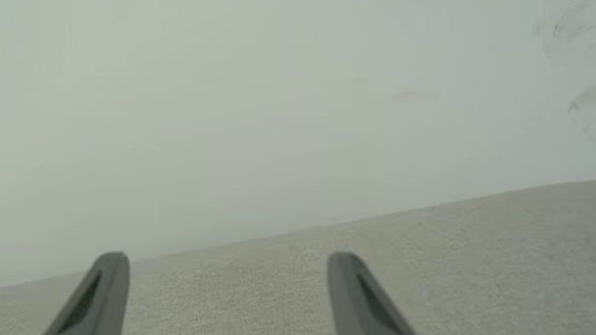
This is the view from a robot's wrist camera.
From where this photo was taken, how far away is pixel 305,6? ~61.6 cm
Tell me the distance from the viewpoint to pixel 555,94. ~67.0 cm
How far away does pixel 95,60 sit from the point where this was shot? ~61.4 cm
